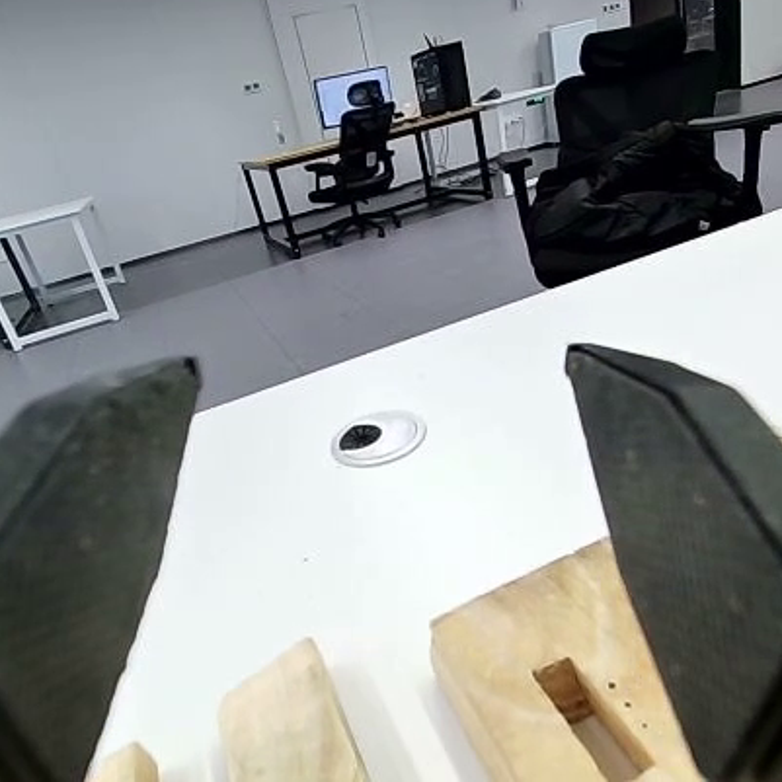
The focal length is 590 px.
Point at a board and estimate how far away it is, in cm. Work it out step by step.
Location: (283, 722)
Endpoints: (225, 752), (340, 708)
Span in the image = sqrt((340 - 225)**2 + (752 - 708)**2) = 123 px
True span ~ 4.1 cm
Distance from the camera = focal length * true span / span in the image = 590 * 4.1 / 123 = 19.7 cm
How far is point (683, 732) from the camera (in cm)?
6.7
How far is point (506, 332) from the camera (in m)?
0.50
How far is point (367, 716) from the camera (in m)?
0.21
